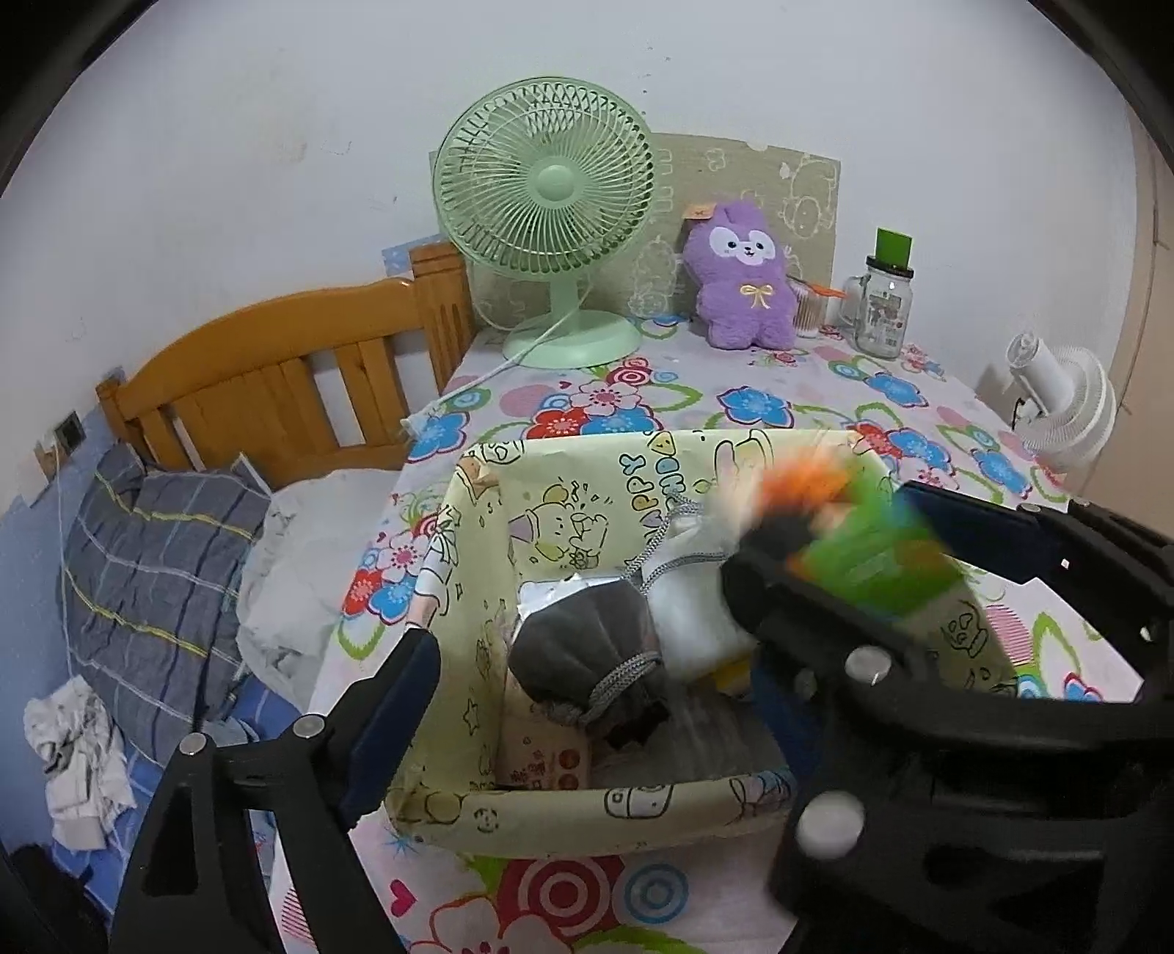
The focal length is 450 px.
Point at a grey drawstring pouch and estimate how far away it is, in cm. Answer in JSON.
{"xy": [585, 657], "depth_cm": 15.3}
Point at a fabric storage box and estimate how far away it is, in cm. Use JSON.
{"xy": [552, 508], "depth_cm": 21.1}
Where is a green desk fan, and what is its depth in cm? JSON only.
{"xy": [544, 177], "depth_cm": 31.1}
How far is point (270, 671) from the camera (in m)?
0.48
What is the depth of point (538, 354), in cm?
49.3
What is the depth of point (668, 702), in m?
0.17
